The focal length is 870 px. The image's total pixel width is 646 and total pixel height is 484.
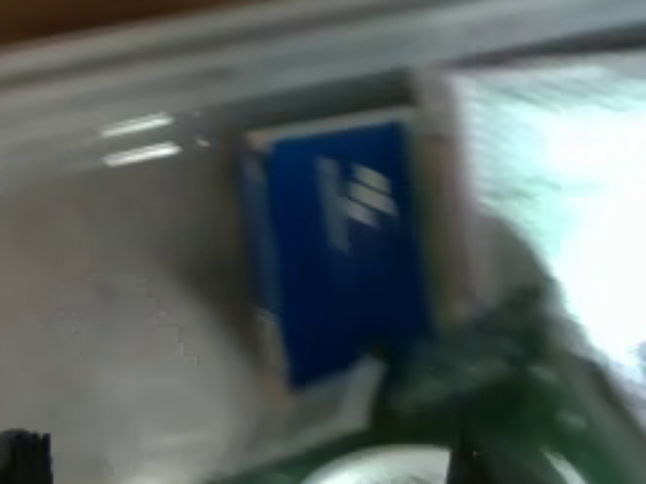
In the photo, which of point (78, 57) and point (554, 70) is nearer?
point (554, 70)

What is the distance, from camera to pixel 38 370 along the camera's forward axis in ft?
0.616

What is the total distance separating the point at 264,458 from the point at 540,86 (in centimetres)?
7.0

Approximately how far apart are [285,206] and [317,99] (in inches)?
1.77

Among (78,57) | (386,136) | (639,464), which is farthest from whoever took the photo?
(78,57)

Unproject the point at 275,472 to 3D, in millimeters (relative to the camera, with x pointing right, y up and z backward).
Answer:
(-7, -33, -127)

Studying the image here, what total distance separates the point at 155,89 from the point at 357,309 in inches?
2.70

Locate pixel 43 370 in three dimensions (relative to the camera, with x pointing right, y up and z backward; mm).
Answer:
(-62, -28, -188)

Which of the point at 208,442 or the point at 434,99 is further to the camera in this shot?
the point at 208,442

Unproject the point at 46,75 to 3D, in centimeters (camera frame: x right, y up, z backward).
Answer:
(-6.1, 3.7, -18.3)

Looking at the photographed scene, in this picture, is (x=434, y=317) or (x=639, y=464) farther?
(x=434, y=317)

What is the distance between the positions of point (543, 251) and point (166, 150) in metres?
0.088

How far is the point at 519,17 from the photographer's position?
204mm

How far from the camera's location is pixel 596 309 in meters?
0.143

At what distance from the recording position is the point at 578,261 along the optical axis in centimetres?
14.1

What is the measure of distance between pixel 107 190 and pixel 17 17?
1.70 inches

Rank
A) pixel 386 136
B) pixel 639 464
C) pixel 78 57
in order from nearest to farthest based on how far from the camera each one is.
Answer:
pixel 639 464
pixel 386 136
pixel 78 57

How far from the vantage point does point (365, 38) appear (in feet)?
0.645

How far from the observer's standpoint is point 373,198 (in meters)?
0.161

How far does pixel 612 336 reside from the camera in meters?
0.144

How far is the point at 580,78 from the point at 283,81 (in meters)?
0.075

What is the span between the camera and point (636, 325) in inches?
5.67

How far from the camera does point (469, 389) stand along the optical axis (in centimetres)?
12.1
